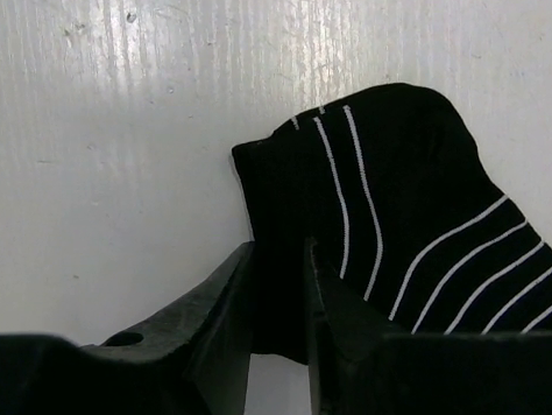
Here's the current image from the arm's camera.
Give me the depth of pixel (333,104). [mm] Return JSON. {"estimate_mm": 142}
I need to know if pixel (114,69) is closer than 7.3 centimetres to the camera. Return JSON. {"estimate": false}
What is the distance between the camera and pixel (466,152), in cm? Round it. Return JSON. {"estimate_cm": 14}
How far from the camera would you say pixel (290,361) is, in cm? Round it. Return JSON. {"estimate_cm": 15}
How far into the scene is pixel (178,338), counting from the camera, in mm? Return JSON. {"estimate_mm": 78}
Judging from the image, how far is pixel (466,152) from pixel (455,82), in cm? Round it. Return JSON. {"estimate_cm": 2}
